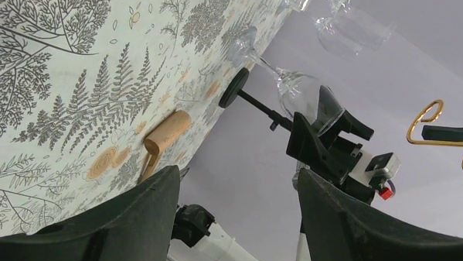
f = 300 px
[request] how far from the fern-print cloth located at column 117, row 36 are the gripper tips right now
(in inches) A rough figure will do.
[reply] roughly 5 inches
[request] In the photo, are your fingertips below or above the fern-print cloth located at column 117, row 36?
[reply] below
